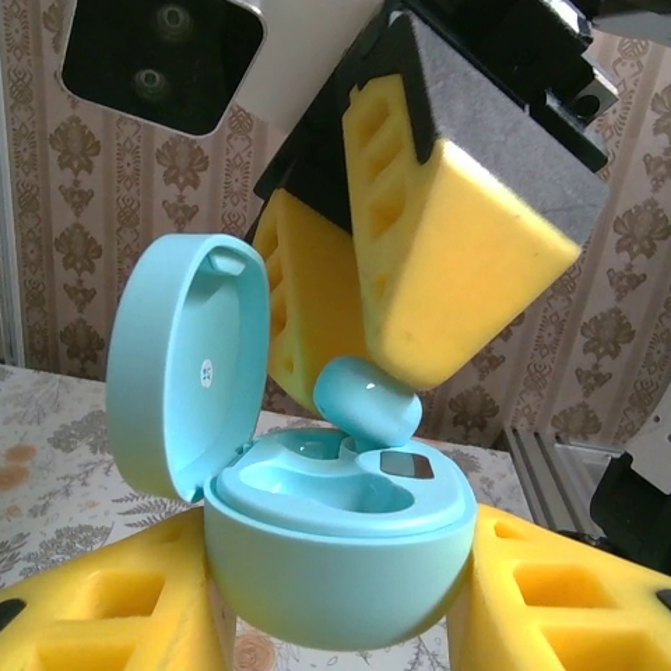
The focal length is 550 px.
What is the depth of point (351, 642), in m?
0.064
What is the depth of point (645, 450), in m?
0.400
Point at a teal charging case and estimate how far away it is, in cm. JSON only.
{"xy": [340, 527], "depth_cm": 6.2}
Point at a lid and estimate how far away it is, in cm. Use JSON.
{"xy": [190, 334], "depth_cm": 9.2}
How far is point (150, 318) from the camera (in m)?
0.063
